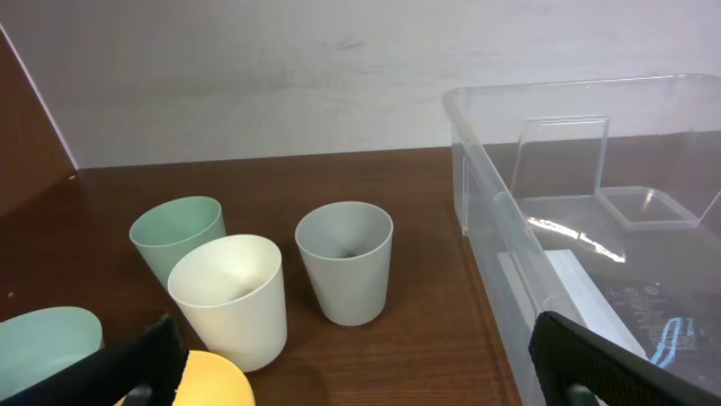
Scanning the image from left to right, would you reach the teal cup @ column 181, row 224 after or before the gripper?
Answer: Before.
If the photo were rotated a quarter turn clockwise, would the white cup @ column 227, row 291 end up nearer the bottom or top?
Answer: Top.
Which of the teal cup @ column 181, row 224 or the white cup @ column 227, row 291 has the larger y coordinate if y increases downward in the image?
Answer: The white cup.
